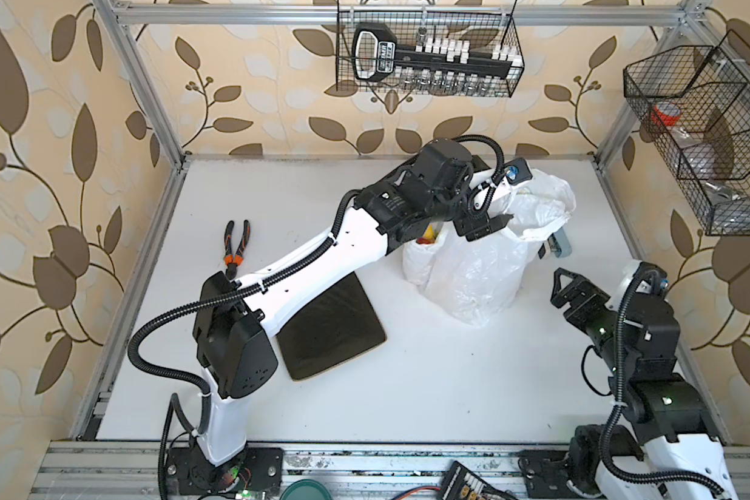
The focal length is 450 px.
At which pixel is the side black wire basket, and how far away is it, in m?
(749, 161), 0.748 m
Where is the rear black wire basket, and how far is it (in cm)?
(470, 54), 83.0 cm
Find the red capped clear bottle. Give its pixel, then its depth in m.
(666, 113), 0.894 m
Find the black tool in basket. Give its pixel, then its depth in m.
(377, 57), 0.867 m
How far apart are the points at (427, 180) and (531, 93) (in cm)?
67.0
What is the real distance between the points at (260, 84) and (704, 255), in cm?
104.2
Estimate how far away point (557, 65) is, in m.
1.041
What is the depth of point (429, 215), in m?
0.577
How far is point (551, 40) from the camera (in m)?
0.992
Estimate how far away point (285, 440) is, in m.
0.791
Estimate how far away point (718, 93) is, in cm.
81.5
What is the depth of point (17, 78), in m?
0.721
